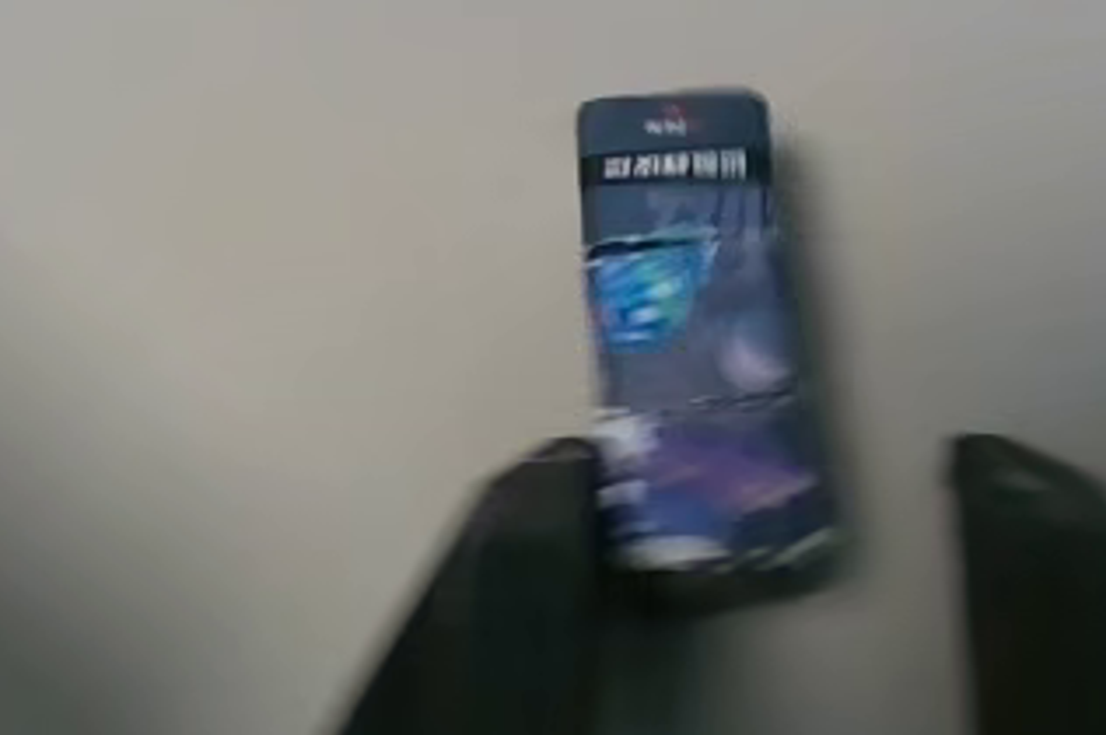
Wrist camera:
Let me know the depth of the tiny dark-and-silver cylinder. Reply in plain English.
The depth is 10 centimeters.
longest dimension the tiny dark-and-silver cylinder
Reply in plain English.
around 4 centimeters
